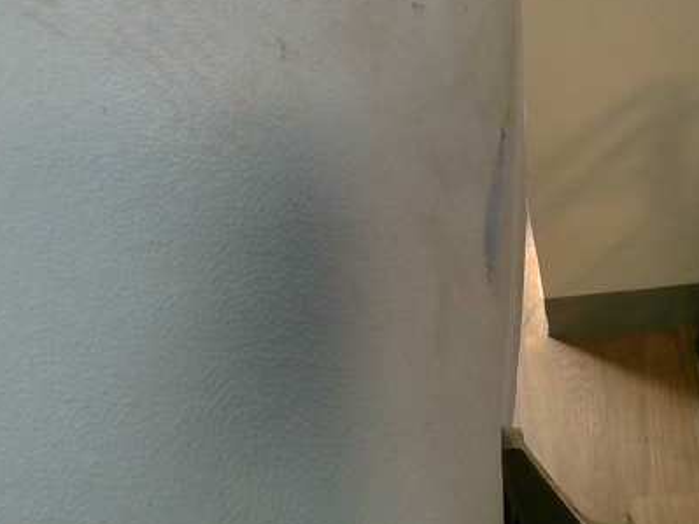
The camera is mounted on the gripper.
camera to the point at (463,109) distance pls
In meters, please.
0.072
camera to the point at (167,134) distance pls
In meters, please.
0.064
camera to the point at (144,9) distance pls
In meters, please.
0.067
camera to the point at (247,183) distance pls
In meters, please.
0.063
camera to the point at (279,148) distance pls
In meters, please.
0.063
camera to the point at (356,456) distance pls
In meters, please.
0.060
